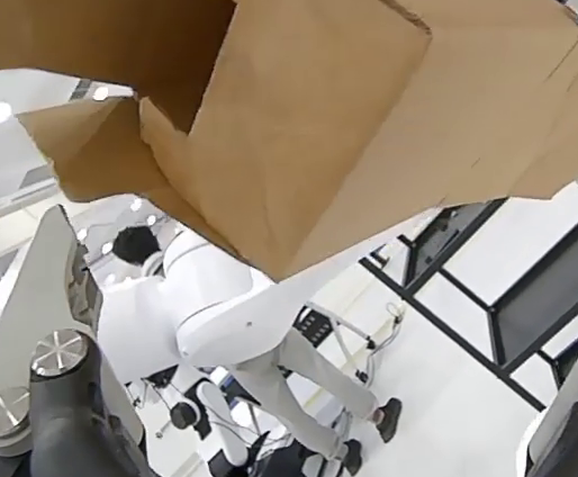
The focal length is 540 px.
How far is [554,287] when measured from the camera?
1.214 meters

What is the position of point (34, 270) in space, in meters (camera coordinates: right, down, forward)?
(-0.048, 0.006, 0.112)

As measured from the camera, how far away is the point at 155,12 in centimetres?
13.1

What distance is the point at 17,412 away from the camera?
0.088 metres

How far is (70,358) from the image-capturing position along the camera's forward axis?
8.9 centimetres

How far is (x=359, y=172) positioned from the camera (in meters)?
0.113

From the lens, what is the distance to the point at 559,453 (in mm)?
67

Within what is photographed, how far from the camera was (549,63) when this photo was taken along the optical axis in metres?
0.129

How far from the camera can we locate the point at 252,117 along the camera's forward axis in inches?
4.50

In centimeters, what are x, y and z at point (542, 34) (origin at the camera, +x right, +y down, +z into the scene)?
(5.7, -4.6, 11.4)

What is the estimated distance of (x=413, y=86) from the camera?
0.309ft
